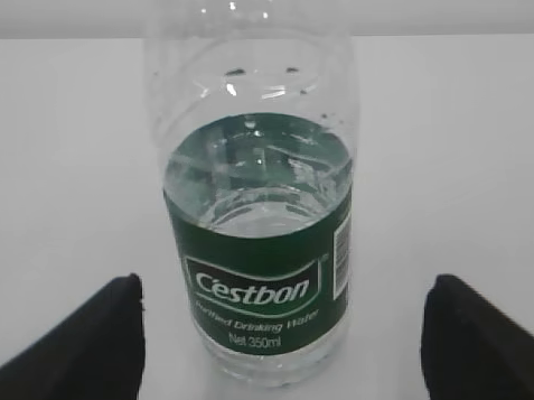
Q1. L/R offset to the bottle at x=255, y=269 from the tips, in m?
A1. Left: 0.006 meters

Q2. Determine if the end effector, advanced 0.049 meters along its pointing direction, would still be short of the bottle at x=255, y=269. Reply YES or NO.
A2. NO

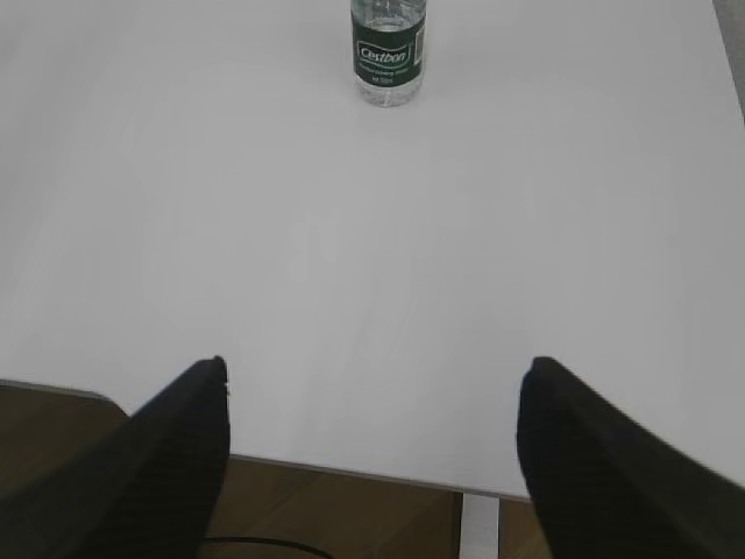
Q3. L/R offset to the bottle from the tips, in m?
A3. Right: 0.020 meters

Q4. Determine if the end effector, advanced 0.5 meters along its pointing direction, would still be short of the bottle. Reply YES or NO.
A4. NO

